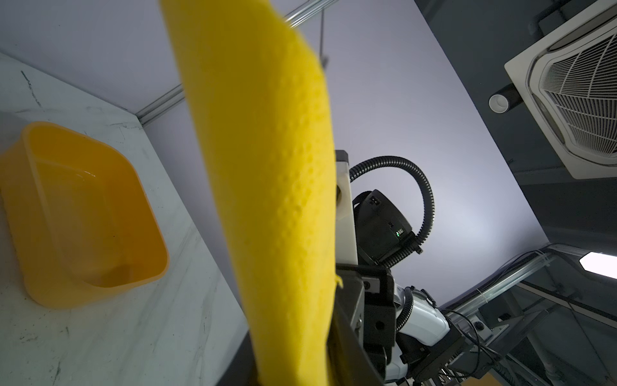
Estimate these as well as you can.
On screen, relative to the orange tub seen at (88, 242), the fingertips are lower.
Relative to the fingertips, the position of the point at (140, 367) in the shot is lower.
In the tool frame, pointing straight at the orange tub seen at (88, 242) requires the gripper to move down.
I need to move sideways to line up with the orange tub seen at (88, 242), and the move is 327 millimeters to the left.
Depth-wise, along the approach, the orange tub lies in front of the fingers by 209 millimeters.
